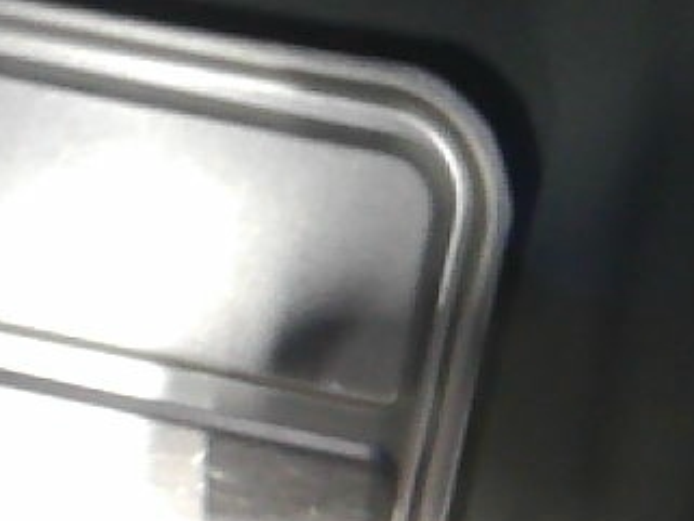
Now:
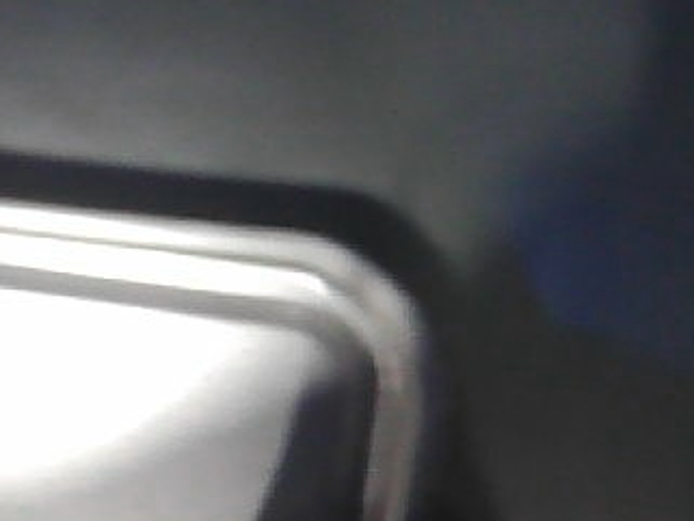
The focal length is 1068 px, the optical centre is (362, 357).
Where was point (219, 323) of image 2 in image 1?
[337, 151]
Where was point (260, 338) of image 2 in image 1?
[369, 164]
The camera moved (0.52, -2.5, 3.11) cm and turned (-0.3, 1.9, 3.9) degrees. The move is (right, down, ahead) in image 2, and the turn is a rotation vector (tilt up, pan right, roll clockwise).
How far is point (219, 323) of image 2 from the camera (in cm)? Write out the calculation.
Same point in image 1: (337, 151)
Lens distortion: small
Corrected for the turn = (337, 151) rotated by (0.3, -1.9, -3.9) degrees = (287, 148)
Disparity in y = 148 - 323 = -175 px
Pixels from centre = 148 - 357 = -209 px
Depth = (focal length * move down - pixels from centre * move ahead) / disparity = (1068 * (-2.5) - (-209) * 3.11) / (-175) = (-2670 - (-649.99)) / (-175) = -2020.01 / (-175) = 11.5 cm
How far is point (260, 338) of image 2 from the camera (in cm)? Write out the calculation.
Same point in image 1: (369, 164)
Lens distortion: small
Corrected for the turn = (369, 164) rotated by (0.3, -1.9, -3.9) degrees = (320, 159)
Disparity in y = 159 - 338 = -179 px
Pixels from centre = 159 - 357 = -198 px
Depth = (focal length * move down - pixels from centre * move ahead) / disparity = (1068 * (-2.5) - (-198) * 3.11) / (-179) = (-2670 - (-615.78)) / (-179) = -2054.22 / (-179) = 11.5 cm
